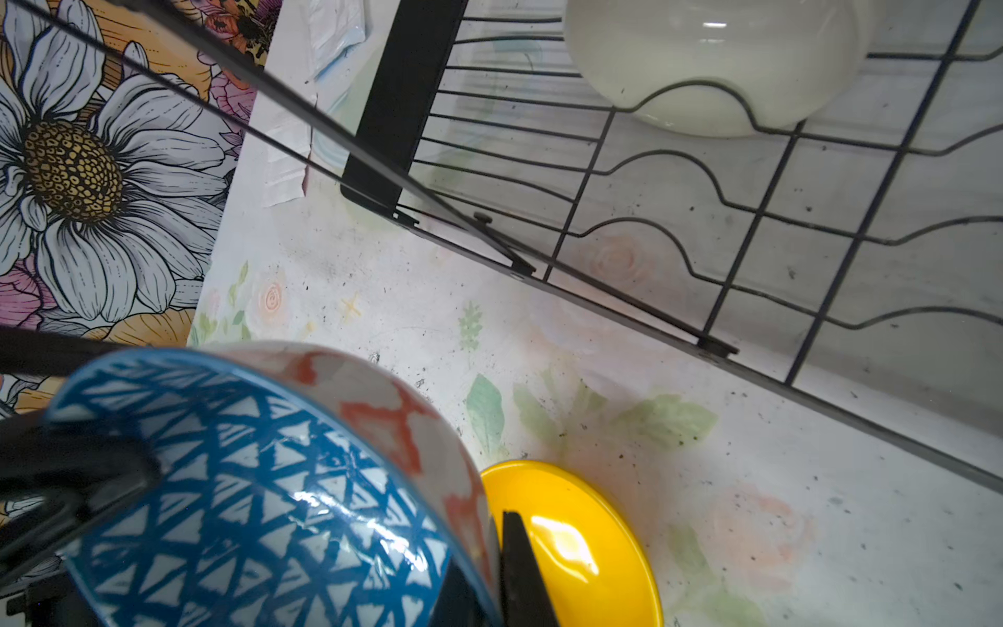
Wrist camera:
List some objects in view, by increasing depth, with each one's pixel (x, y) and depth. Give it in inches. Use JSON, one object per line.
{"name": "white bowl", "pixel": [788, 59], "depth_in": 5.8}
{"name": "yellow bowl", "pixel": [594, 570], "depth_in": 7.2}

